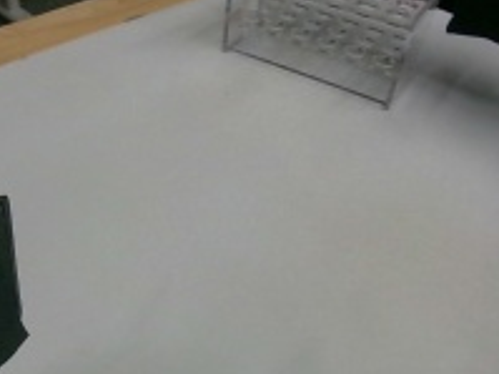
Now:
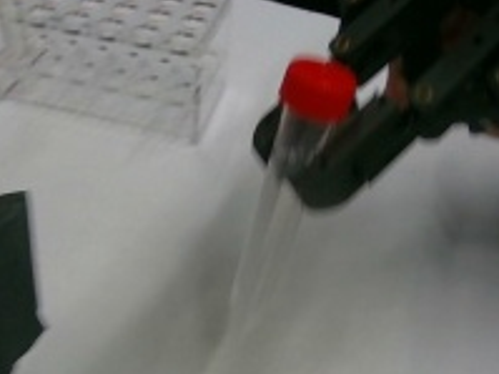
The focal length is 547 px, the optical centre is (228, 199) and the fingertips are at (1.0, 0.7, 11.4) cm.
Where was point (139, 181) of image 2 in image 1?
[336, 128]
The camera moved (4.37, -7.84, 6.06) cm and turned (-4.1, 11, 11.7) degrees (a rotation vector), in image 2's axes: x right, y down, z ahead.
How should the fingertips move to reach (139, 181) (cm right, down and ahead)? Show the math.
Same point in image 1: (336, 128)
Lens distortion: small
Without the rotation = (336, 128) rotated by (4.1, -11, -11.7) degrees = (211, 80)
Shift in y = 80 - 181 = -101 px
Pixels from centre = 80 - 199 = -119 px
Depth = (focal length * move down - pixels from centre * move ahead) / shift = (547 * (-7.84) - (-119) * 6.06) / (-101) = (-4288.48 - (-721.14)) / (-101) = -3567.34 / (-101) = 35.3 cm
Right of the camera = (x - centre x) * depth / focal length = (139 - 228) * 35.3 / 547 = -5.7 cm
Down from the camera = (y - centre y) * depth / focal length = (181 - 199) * 35.3 / 547 = -1.2 cm
Offset = (right, down, depth) - fingertips = (-5.7, -1.2, 35.3) - (1.0, 0.7, 11.4) = (-6.7, -1.9, 23.9) cm
Between the fingers? no
